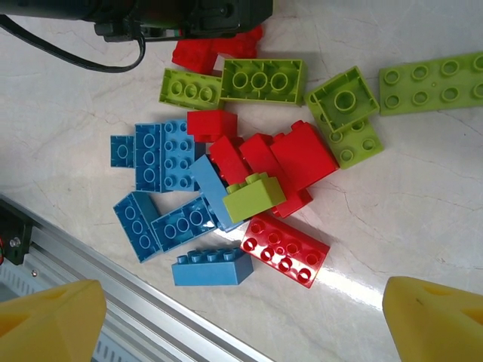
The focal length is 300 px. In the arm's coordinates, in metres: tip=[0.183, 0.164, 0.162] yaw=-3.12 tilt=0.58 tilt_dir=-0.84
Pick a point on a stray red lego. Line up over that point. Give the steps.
Stray red lego: at (282, 246)
Where the gripper would land: (318, 220)
Error right in the image ≈ -0.025 m
Error up in the image ≈ -0.019 m
Image right, in the arm's axes = (cos(yaw), sin(yaw)) = (cos(-3.12), sin(-3.12)) = (-1.000, -0.022)
Image up, in the arm's axes = (-sin(yaw), cos(yaw)) = (0.022, -1.000)
Move = error right × image right + error up × image up = -0.025 × (-1.000, -0.022) + (-0.019) × (0.022, -1.000) = (0.025, 0.020) m
New position = tip + move = (0.183, 0.164) + (0.025, 0.020) = (0.208, 0.184) m
Distance to move = √(0.025² + 0.020²) = 0.032 m
Lined up before moving (within 0.02 m)? 0.032 ≥ 0.02, so no
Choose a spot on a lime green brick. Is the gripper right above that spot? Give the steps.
Lime green brick: at (447, 83)
Where the gripper would land: (318, 220)
Error right in the image ≈ 0.082 m
Error up in the image ≈ 0.093 m
Image right, in the arm's axes = (cos(yaw), sin(yaw)) = (cos(-3.12), sin(-3.12)) = (-1.000, -0.022)
Image up, in the arm's axes = (-sin(yaw), cos(yaw)) = (0.022, -1.000)
Move = error right × image right + error up × image up = 0.082 × (-1.000, -0.022) + 0.093 × (0.022, -1.000) = (-0.080, -0.095) m
New position = tip + move = (0.183, 0.164) + (-0.080, -0.095) = (0.103, 0.069) m
Distance to move = √((-0.080)² + (-0.095)²) = 0.124 m
Lined up (within 0.02 m)? 0.124 ≥ 0.02, so no
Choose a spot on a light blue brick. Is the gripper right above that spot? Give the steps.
Light blue brick: at (222, 267)
Where the gripper would land: (318, 220)
Error right in the image ≈ -0.072 m
Error up in the image ≈ -0.037 m
Image right, in the arm's axes = (cos(yaw), sin(yaw)) = (cos(-3.12), sin(-3.12)) = (-1.000, -0.022)
Image up, in the arm's axes = (-sin(yaw), cos(yaw)) = (0.022, -1.000)
Move = error right × image right + error up × image up = -0.072 × (-1.000, -0.022) + (-0.037) × (0.022, -1.000) = (0.071, 0.039) m
New position = tip + move = (0.183, 0.164) + (0.071, 0.039) = (0.254, 0.203) m
Distance to move = √(0.071² + 0.039²) = 0.081 m
Lined up (within 0.02 m)? 0.081 ≥ 0.02, so no
